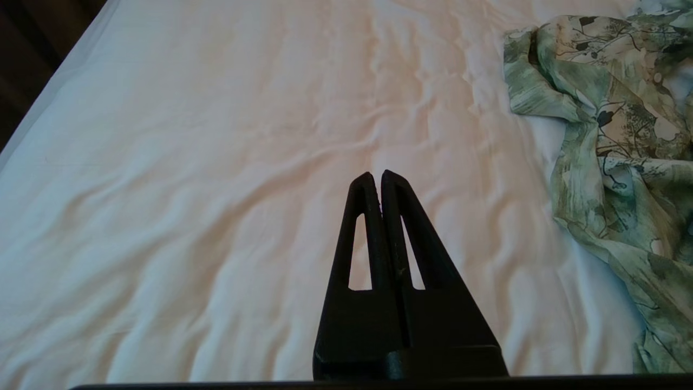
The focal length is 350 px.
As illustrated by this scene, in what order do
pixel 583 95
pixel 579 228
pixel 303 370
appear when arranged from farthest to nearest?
pixel 583 95, pixel 579 228, pixel 303 370

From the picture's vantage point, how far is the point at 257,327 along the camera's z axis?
0.279 metres

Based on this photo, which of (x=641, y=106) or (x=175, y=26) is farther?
(x=175, y=26)

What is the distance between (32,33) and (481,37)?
47.06 inches

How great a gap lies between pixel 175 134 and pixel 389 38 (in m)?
0.328

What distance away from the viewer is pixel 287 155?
37.3cm

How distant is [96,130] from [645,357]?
55.6cm

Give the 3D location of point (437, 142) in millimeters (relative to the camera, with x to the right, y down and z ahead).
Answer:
(104, -65, 401)

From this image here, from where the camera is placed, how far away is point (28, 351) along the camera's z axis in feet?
0.838

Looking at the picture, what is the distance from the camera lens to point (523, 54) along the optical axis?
45.5cm

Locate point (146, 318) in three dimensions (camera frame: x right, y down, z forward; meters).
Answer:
(-0.158, 0.094, 0.276)

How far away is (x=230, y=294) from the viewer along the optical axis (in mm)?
292

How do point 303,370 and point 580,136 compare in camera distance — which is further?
point 580,136

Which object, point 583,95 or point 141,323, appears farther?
point 583,95

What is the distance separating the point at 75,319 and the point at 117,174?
5.53 inches

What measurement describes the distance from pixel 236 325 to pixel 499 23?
1.900ft

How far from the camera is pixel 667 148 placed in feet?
1.231

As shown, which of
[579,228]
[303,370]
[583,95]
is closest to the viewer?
[303,370]

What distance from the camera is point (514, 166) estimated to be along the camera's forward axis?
1.275 ft

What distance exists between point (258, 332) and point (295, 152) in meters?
0.186

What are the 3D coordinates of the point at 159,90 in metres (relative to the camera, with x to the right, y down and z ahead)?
(-0.219, -0.127, 0.408)

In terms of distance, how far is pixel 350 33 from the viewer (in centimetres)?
51.2

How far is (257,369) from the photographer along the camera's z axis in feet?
0.866
